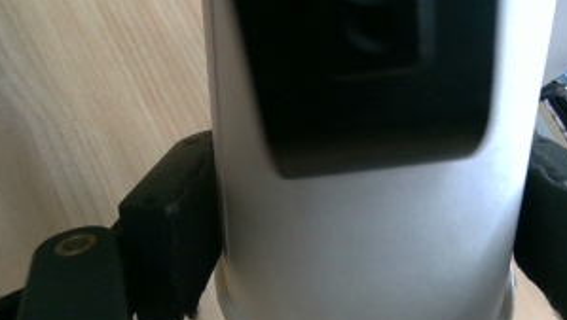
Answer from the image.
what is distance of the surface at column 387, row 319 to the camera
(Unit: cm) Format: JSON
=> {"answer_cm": 6.9}
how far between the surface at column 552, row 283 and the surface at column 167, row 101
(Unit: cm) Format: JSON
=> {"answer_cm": 14.4}
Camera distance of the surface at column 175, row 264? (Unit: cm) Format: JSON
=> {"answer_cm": 6.9}
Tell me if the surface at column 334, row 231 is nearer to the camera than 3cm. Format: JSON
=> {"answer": false}
